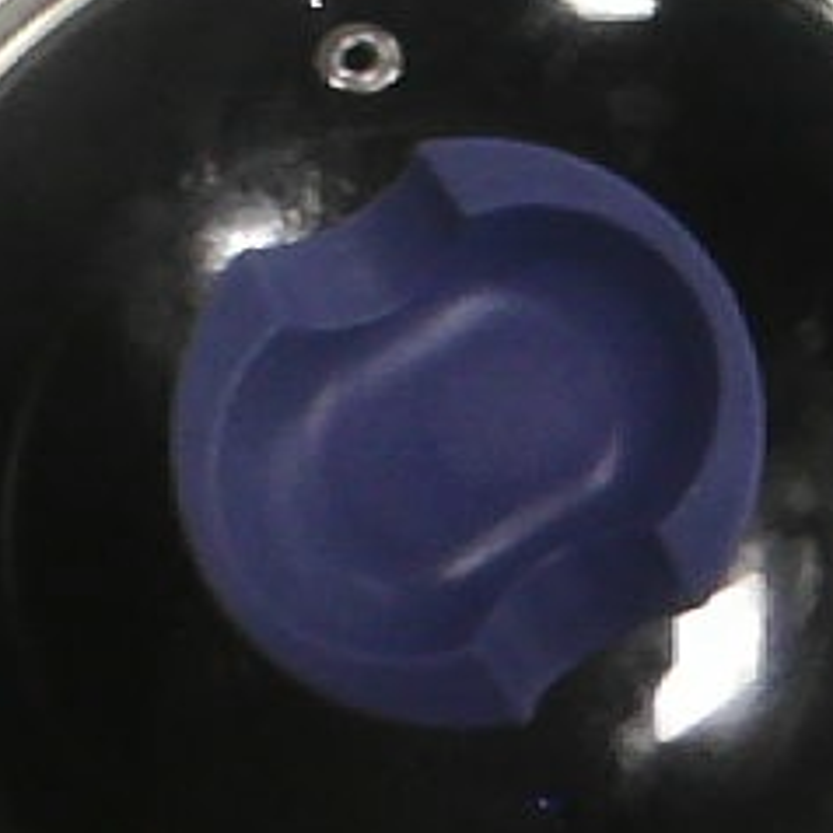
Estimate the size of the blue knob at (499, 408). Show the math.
Physical span ≈ 6.2 cm
Endpoints: (218, 598), (711, 265)
Span in the image = √((711 - 218)² + (598 - 265)²) = 595 px
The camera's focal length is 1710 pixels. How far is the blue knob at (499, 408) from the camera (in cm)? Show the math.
Distance from the camera = focal length × physical span / span in the image = 1710 × 6.2 / 595 = 17.8 cm
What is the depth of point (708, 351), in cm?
18.4
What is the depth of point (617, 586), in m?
0.181
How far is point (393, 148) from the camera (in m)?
0.225
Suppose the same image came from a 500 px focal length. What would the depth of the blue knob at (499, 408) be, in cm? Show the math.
Distance from the camera = focal length × physical span / span in the image = 500 × 6.2 / 595 = 5.2 cm
